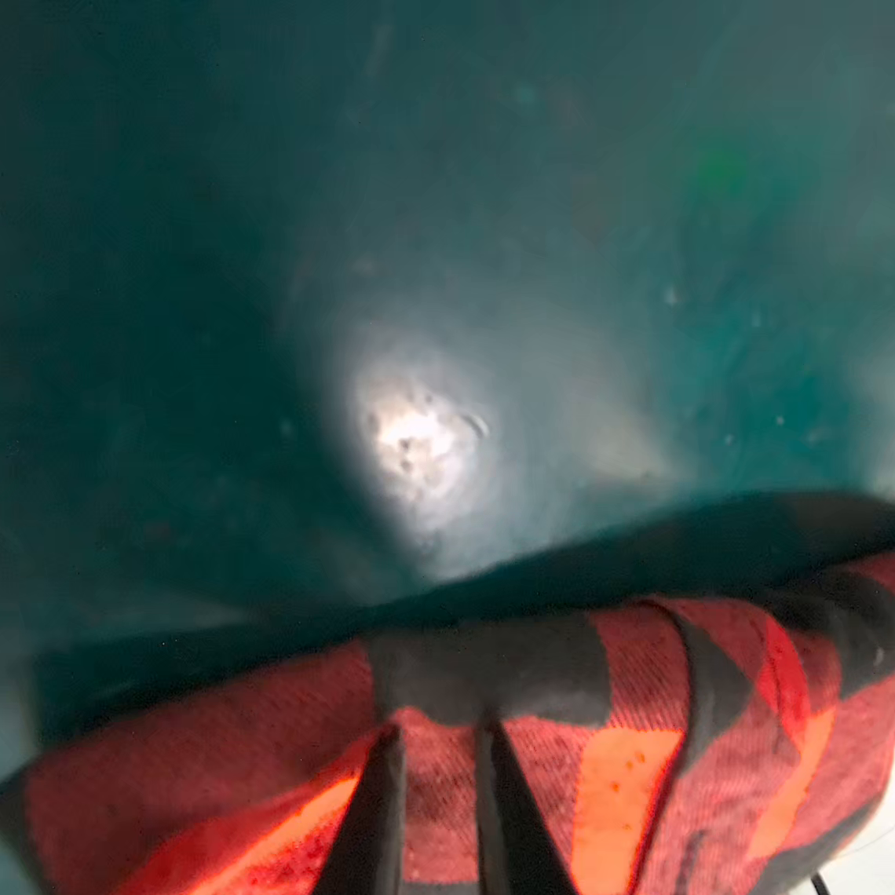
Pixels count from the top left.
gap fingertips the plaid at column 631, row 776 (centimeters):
3.9
